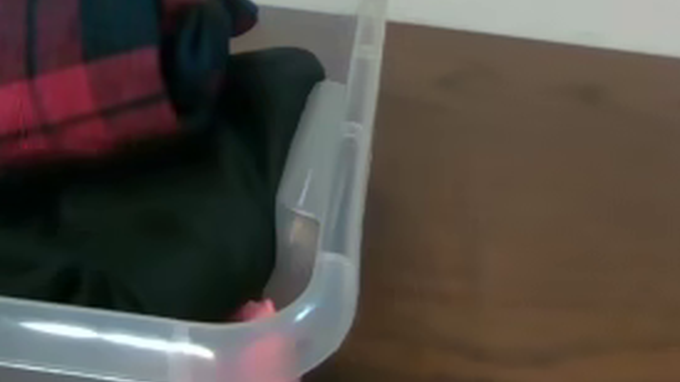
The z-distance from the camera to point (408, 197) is 42.7 centimeters.
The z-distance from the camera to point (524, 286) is 37.8 centimeters.
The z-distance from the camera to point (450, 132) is 48.5 centimeters.
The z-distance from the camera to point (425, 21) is 60.8 centimeters.
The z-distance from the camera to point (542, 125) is 49.8 centimeters.
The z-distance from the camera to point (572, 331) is 35.8 centimeters.
